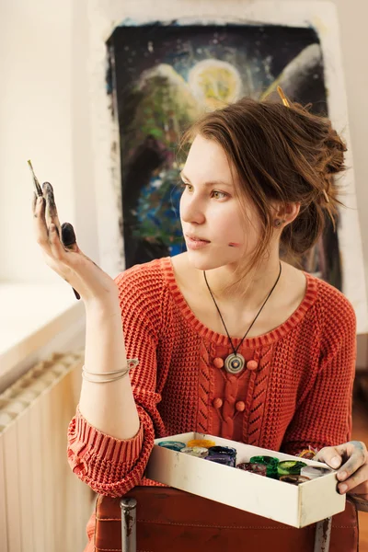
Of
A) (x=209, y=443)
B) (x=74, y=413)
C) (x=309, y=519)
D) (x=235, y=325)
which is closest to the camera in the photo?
(x=309, y=519)

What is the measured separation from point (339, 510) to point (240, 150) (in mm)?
575

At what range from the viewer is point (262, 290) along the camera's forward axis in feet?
4.10

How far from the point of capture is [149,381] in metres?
1.12

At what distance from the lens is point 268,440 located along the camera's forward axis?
49.2 inches

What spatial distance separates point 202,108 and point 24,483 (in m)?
1.11

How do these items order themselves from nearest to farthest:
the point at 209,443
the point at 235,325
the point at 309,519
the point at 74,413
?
the point at 309,519 < the point at 209,443 < the point at 235,325 < the point at 74,413

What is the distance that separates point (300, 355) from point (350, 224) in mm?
739

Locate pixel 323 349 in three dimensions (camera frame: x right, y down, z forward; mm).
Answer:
(278, 146, 1290)

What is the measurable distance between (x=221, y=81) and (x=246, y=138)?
0.83 meters

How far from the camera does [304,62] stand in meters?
1.87

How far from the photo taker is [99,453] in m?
0.97

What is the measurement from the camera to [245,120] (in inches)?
43.6

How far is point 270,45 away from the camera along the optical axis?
1.87 m

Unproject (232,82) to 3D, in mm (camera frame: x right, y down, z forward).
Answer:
(139, -558, 1862)

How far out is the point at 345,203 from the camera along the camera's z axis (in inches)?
74.1

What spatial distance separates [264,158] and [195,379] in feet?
1.40

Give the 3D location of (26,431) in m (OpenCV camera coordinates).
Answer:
(-0.31, 0.30, 1.27)

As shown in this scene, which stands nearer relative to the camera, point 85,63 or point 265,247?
point 265,247

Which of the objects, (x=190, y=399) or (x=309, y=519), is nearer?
(x=309, y=519)

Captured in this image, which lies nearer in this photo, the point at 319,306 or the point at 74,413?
the point at 319,306

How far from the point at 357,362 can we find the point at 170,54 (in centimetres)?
135

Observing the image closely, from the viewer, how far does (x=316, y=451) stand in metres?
1.23
